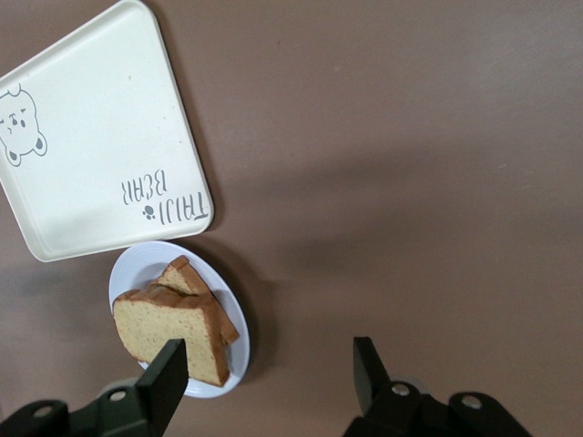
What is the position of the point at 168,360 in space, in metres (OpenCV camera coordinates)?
(-0.047, 0.053, 0.132)

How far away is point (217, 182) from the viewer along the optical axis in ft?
1.324

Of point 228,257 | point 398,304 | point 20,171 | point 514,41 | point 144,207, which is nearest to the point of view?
point 514,41

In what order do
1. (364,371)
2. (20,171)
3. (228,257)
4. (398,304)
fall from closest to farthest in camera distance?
(364,371) → (398,304) → (228,257) → (20,171)

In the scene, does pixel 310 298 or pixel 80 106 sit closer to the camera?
pixel 310 298

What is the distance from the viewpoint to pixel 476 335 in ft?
1.086

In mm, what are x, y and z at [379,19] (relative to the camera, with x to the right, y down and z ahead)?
(72, -169, 295)

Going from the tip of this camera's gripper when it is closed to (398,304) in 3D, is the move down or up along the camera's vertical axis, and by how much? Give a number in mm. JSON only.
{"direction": "down", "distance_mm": 26}

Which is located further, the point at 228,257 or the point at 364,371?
the point at 228,257

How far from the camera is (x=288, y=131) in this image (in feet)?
1.158

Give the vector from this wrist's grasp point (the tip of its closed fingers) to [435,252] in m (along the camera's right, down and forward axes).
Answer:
(0.143, -0.029, 0.163)

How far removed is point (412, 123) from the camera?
0.306 m

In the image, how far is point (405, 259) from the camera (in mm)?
339

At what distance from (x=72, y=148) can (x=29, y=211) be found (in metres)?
0.168

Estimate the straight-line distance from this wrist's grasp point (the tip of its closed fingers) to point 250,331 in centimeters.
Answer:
29.4

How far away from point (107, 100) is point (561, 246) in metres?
0.504

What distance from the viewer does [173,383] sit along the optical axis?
0.445ft

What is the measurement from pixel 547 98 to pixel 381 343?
268mm

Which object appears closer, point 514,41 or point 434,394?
point 514,41

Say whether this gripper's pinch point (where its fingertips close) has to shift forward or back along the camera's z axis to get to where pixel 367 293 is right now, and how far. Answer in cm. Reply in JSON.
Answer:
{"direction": "forward", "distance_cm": 20.1}

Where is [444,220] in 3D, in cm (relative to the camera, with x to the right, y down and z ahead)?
(13.6, 0.1, 31.6)

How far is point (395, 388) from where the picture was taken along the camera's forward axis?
10.9 centimetres

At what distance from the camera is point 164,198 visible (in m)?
0.437

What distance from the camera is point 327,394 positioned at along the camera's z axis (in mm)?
421

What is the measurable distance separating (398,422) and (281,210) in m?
0.297

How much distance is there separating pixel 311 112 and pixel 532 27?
18.2cm

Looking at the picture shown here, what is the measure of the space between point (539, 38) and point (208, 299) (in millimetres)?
379
